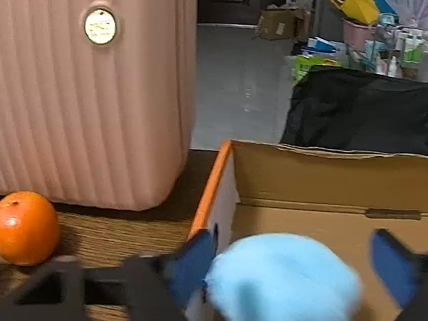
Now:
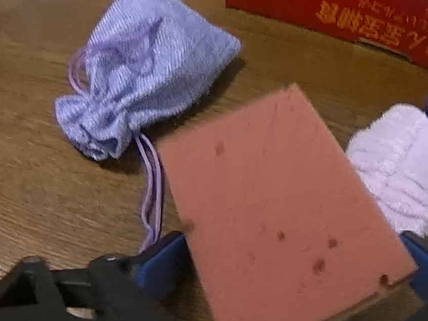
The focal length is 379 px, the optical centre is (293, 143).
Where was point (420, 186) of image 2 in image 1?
out of view
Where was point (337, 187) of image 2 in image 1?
out of view
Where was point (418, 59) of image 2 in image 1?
out of view
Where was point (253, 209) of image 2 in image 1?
out of view
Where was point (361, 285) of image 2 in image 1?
out of view
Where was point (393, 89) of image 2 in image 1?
out of view
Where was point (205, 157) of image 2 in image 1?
out of view
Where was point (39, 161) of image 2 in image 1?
out of view
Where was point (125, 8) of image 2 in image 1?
out of view
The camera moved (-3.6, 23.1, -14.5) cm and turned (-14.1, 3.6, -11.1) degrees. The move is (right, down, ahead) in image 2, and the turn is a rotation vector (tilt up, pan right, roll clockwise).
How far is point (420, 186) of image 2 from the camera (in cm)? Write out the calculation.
Match in image 1: out of view, so can't triangulate
Depth ≈ 16.9 cm
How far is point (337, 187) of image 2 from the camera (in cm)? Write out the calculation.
Match in image 1: out of view, so can't triangulate
Depth ≈ 13.5 cm
